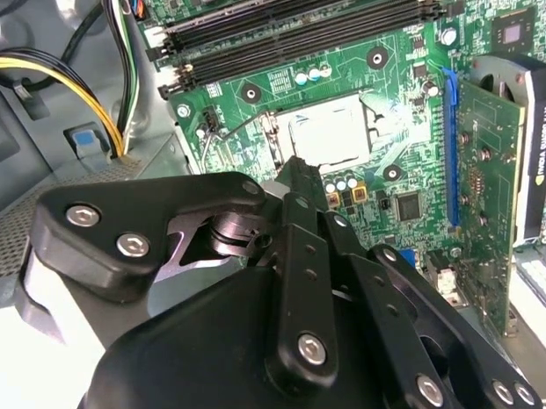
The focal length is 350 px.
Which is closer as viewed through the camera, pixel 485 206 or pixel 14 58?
pixel 14 58

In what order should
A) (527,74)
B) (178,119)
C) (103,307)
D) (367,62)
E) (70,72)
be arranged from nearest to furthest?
(103,307) < (527,74) < (70,72) < (367,62) < (178,119)

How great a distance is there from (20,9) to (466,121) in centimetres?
26.1

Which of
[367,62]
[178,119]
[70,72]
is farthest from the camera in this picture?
[178,119]

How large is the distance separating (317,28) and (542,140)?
0.120m

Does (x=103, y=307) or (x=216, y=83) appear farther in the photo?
(x=216, y=83)

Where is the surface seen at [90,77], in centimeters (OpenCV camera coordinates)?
(-11.5, -8.0, 21.7)

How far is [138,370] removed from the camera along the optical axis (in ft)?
0.175

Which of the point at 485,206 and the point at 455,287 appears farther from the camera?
the point at 455,287

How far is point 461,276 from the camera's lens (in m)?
0.256

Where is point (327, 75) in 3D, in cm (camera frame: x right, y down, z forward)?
(3.2, -7.5, 20.2)

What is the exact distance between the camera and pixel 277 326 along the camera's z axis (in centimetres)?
6.7

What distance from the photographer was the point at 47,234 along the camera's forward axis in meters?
0.067

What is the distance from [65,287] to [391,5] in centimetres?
19.2

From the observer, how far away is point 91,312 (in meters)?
0.067

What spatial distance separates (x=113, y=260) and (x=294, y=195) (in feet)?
0.233

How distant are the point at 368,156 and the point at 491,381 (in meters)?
0.160

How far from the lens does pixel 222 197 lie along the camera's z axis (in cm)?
10.4

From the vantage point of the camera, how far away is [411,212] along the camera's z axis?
0.808 feet

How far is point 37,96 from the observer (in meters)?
0.224

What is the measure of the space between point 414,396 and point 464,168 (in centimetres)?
17.6

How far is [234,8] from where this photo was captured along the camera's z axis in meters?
0.176

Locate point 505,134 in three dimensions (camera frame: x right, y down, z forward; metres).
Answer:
(0.103, -0.031, 0.152)
